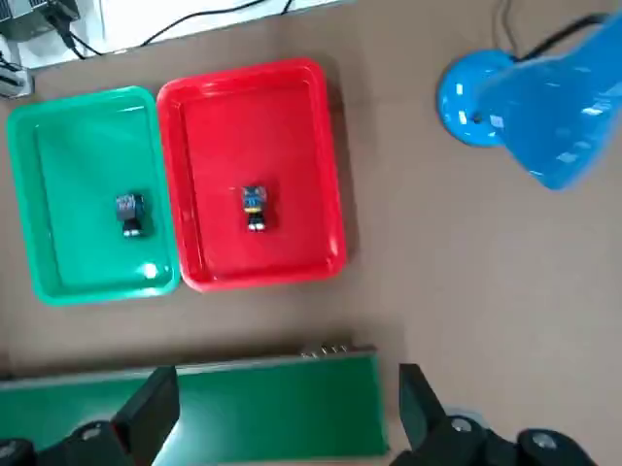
Input: Using depth, how far is point (70, 125) from point (216, 162)?
Output: 26.2 cm
Input: How far off is point (34, 264) from whoever took this picture?
Output: 62.6 cm
Input: What's the range from the camera to point (420, 347)?
Output: 59.3 cm
